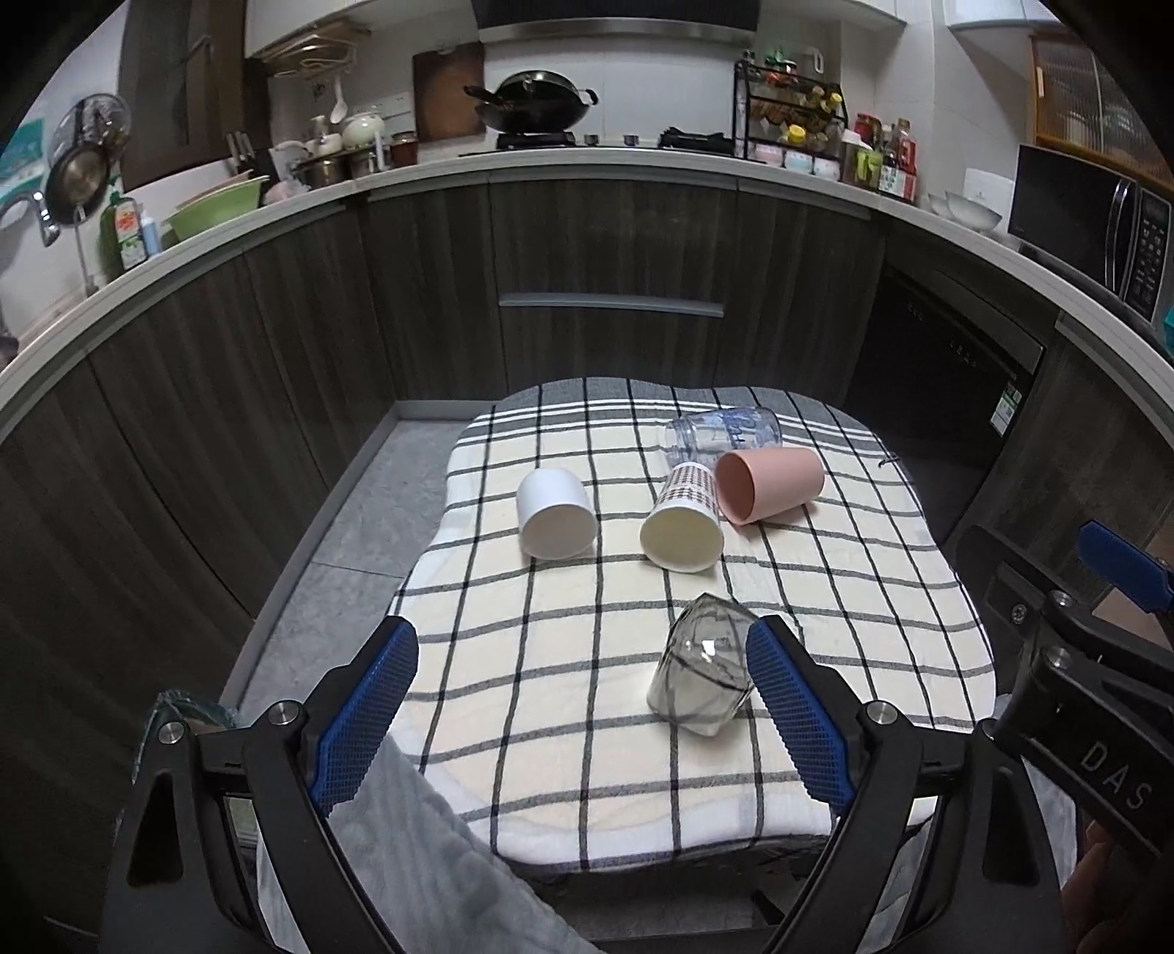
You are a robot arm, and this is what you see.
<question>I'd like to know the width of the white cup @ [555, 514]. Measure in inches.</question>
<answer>Approximately 2.6 inches</answer>
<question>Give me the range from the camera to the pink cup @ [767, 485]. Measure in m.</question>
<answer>Approximately 0.405 meters</answer>
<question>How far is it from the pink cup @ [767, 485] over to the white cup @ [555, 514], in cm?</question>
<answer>Approximately 20.4 centimeters</answer>
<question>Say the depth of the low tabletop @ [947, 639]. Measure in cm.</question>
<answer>Approximately 32.4 centimeters</answer>
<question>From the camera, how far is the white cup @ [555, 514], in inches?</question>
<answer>Approximately 14.8 inches</answer>
